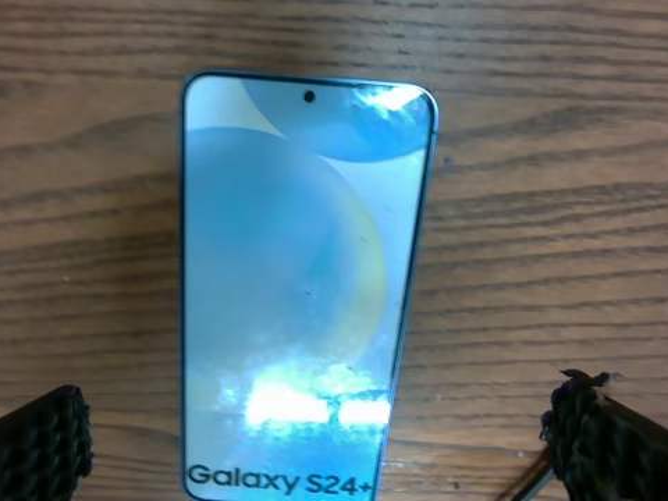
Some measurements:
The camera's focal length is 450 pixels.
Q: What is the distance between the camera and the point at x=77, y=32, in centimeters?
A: 12.9 cm
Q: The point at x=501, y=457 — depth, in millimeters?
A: 182 mm
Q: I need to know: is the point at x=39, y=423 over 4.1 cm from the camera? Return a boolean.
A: True
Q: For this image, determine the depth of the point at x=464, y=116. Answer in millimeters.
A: 142 mm
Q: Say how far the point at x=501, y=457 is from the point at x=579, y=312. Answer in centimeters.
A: 6.6 cm
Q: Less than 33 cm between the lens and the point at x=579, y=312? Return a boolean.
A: True
